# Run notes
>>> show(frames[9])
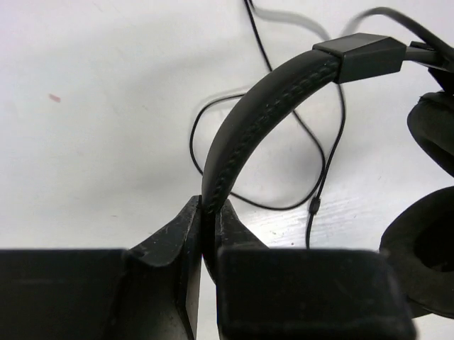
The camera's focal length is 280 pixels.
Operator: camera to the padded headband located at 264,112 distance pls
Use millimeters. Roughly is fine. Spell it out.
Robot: one hundred two millimetres
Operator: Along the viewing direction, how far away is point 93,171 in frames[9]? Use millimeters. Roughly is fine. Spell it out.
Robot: three hundred twenty-seven millimetres
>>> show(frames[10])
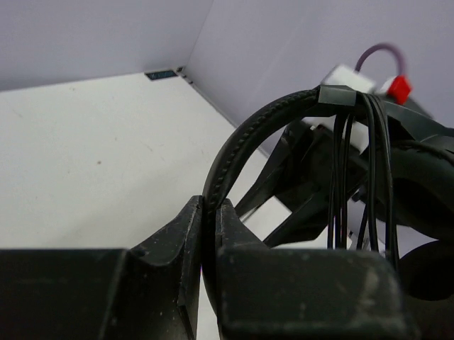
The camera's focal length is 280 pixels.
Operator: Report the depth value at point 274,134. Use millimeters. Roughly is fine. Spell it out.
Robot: seven hundred eighty-two millimetres
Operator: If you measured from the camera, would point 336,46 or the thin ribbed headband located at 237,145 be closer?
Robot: the thin ribbed headband located at 237,145
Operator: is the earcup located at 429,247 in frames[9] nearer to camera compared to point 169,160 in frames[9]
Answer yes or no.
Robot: yes
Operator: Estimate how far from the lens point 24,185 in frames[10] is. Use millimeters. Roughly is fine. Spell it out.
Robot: four hundred twenty-six millimetres
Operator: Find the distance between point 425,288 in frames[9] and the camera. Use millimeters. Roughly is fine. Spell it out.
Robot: one hundred fifty-two millimetres
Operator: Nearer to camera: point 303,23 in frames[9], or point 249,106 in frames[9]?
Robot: point 249,106 in frames[9]
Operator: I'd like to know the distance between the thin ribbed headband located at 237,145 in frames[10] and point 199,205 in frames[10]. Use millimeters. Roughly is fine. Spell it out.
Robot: thirty-two millimetres
